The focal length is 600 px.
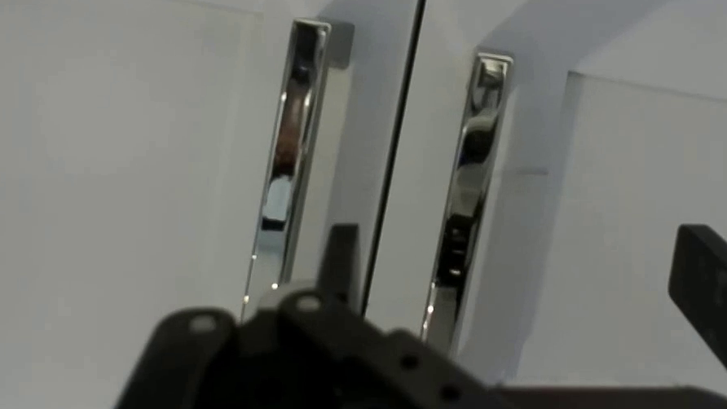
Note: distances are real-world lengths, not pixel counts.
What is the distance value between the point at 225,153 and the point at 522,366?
0.141 metres

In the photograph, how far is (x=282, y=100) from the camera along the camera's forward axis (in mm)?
197

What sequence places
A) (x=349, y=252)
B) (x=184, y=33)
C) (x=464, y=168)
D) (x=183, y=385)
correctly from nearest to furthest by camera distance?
(x=183, y=385)
(x=349, y=252)
(x=464, y=168)
(x=184, y=33)

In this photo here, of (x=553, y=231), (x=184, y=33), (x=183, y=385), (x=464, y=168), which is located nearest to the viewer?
(x=183, y=385)

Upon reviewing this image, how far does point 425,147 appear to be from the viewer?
22.0cm

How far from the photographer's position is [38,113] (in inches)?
9.90

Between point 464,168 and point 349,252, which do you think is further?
point 464,168

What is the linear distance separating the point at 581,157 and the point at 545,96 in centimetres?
2.6

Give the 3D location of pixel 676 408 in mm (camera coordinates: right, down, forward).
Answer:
(48, 31, 89)

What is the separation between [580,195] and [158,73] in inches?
6.70

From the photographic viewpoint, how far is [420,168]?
0.221 meters

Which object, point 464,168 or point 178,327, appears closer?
point 178,327

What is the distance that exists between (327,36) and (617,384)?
0.541ft

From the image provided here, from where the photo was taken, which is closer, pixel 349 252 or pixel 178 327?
pixel 178 327

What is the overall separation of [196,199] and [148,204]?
0.020m

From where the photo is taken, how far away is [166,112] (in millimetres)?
242

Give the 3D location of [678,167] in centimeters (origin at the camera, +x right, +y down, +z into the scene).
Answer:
(11.4, -1.3, 21.0)

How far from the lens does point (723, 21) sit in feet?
0.663

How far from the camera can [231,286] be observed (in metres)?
0.243

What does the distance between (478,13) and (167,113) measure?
12.7 centimetres

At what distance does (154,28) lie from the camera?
0.787ft

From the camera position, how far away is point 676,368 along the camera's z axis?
0.218 meters

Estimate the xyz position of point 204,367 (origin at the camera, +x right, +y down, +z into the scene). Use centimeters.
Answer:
(-2.6, 2.6, 10.0)
